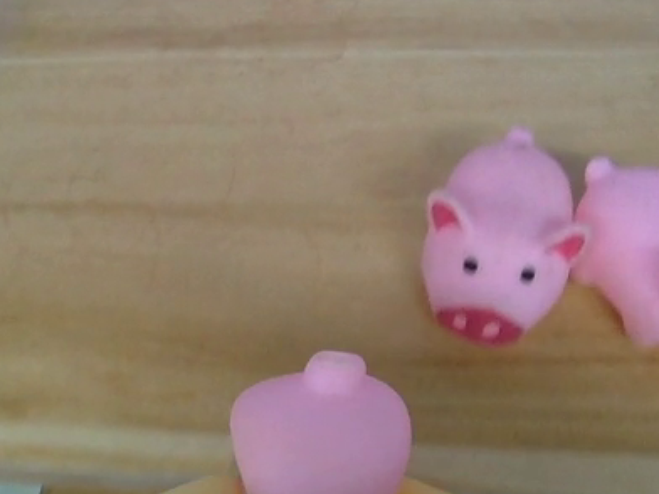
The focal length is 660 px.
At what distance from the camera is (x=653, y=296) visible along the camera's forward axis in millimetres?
134

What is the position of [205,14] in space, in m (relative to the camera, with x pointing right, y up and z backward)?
(-0.046, 0.086, -0.238)

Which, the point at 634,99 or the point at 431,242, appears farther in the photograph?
the point at 634,99

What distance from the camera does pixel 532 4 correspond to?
23.6 centimetres

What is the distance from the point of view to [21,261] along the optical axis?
0.542 ft

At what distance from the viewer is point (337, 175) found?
183mm

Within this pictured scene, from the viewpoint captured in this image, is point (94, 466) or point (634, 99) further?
point (634, 99)

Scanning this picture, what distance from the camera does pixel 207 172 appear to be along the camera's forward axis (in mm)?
185

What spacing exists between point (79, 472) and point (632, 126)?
17.2 centimetres

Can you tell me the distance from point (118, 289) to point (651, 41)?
18.6 cm

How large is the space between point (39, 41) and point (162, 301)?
5.22 inches

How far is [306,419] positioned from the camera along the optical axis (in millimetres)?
79

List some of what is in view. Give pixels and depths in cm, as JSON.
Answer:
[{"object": "small pink plastic pig", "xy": [321, 457], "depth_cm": 7.5}, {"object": "light wooden shelf", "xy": [115, 180], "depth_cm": 18.4}]

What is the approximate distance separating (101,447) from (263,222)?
69 mm

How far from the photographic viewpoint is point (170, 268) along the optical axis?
6.41 inches

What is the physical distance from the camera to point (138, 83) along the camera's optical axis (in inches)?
8.38

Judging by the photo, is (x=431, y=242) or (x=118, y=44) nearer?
(x=431, y=242)

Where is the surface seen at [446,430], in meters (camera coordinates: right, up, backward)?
(0.024, -0.038, -0.135)
